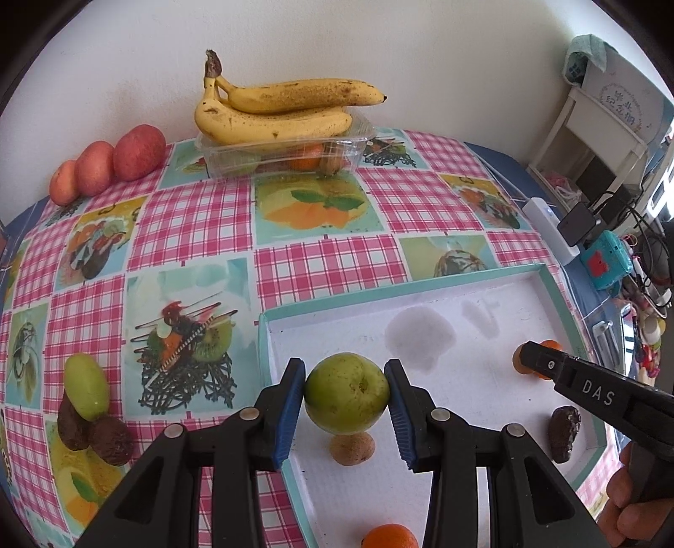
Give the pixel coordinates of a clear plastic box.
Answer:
(287, 154)

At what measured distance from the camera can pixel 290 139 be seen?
200mm

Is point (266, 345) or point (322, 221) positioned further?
point (322, 221)

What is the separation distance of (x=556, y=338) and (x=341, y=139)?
0.302 meters

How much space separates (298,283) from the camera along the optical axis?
19.2 centimetres

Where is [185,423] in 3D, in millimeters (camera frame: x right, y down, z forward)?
(-102, 83, 132)

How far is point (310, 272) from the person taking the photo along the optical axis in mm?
197

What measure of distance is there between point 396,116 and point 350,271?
12.77 inches

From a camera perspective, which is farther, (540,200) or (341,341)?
(540,200)

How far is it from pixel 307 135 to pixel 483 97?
38.2cm

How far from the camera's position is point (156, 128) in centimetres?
21.4

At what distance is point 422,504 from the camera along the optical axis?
0.409 feet

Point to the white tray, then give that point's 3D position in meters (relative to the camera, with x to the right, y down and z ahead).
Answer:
(472, 287), at (0.114, -0.008, 0.206)

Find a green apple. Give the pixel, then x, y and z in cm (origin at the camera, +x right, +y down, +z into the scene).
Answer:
(346, 393), at (0.2, 3.6, 9.2)

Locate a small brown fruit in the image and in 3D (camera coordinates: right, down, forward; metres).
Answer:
[352,449], at (0.006, 0.085, 0.126)

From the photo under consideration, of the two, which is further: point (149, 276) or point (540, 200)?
point (540, 200)

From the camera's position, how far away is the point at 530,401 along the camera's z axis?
0.556 ft

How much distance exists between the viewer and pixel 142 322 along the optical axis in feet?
0.511

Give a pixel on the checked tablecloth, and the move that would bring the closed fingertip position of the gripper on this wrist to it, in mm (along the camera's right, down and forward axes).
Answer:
(190, 219), offset (-138, -105, 69)

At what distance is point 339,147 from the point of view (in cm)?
21.7

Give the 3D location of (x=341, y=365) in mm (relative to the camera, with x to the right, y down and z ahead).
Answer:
(0, 27, 100)

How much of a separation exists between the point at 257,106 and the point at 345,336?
24.1 cm

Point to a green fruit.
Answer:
(85, 386)
